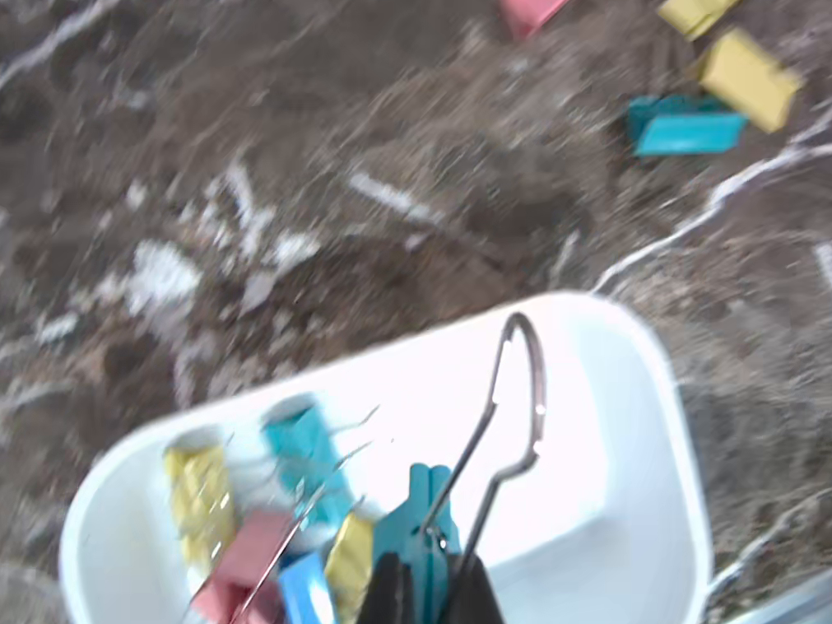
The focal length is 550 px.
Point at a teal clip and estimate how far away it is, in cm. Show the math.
Location: (301, 437)
Edge pixels: (291, 417), (329, 525)
Span in pixels = sqrt((329 - 291)^2 + (525 - 417)^2) = 114 px
Physical span ≈ 5.4 cm
Distance = focal length * physical span / span in pixels = 550 * 5.4 / 114 = 26.1 cm
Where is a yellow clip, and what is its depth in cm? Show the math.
Location: (746, 76)
Edge pixels: (709, 50), (789, 106)
Span in pixels = sqrt((789 - 709)^2 + (106 - 50)^2) = 98 px
Physical span ≈ 5.2 cm
Distance = focal length * physical span / span in pixels = 550 * 5.2 / 98 = 29.2 cm
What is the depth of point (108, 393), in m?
0.26
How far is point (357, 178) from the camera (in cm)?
27.3
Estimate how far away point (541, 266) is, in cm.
28.8
